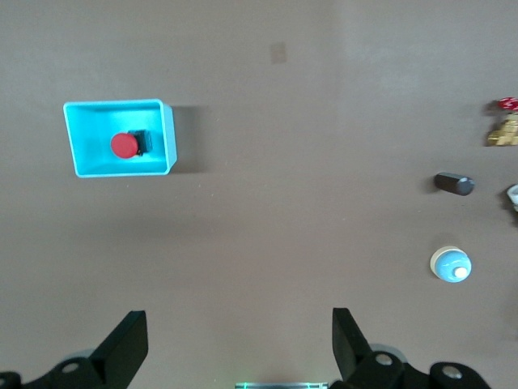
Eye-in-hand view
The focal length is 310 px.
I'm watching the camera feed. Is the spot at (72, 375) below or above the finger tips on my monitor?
Below.

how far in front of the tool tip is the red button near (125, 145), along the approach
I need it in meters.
0.295 m.

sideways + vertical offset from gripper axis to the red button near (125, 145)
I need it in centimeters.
Left by 18.6 cm, then up by 11.2 cm.

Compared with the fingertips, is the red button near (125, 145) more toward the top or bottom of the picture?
Top.

